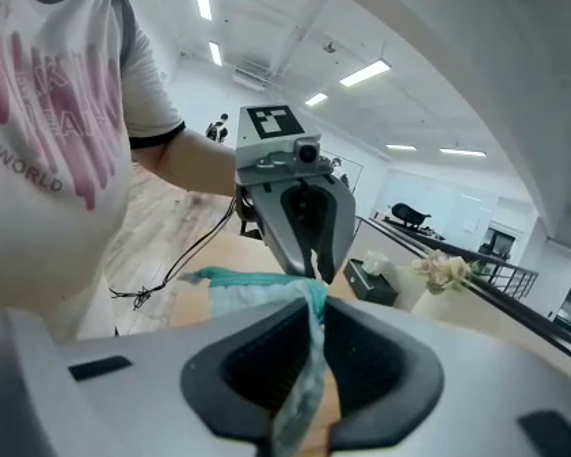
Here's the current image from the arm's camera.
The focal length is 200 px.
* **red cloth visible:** No.
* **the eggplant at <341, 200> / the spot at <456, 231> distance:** No eggplant visible.
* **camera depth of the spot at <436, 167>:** 4.23 metres.
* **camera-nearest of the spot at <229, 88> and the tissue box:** The tissue box.
